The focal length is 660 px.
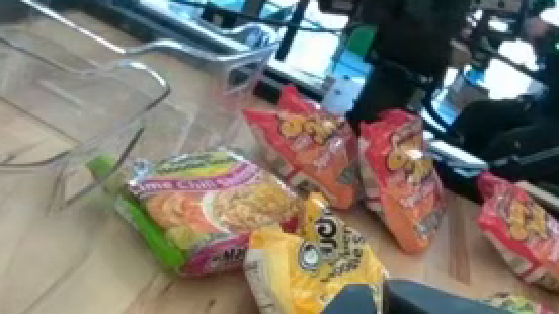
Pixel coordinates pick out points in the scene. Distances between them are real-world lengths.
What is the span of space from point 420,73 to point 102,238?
44.8cm

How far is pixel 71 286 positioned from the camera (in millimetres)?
347

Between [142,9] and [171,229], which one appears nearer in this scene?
[171,229]

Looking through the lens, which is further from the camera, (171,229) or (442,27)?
(442,27)

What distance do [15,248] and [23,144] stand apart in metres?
0.125

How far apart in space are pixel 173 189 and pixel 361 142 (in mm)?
213

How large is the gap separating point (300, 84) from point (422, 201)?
30.4cm

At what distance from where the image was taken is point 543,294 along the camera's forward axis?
1.944ft

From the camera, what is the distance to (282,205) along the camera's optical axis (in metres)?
0.439

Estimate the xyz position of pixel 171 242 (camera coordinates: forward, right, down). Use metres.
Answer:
(0.385, -0.063, 0.050)

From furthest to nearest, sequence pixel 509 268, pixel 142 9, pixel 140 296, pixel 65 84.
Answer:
pixel 142 9 → pixel 509 268 → pixel 65 84 → pixel 140 296

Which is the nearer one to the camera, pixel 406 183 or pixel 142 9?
pixel 406 183

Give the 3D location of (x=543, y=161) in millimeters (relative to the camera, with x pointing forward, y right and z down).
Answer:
(736, 303, 5)

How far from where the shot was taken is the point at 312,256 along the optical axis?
1.200 ft

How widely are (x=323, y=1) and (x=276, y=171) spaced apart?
0.172 metres

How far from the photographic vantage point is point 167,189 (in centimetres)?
41.4

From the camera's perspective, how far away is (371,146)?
1.862 feet

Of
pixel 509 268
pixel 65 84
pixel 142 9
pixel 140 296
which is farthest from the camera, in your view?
pixel 142 9

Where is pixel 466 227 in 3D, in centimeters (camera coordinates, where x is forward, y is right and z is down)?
(67.4, 19.6, 7.5)

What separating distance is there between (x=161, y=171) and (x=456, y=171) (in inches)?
17.15

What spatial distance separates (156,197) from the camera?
1.331 feet

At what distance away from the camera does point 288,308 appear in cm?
33.8

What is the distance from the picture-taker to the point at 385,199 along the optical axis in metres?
0.564
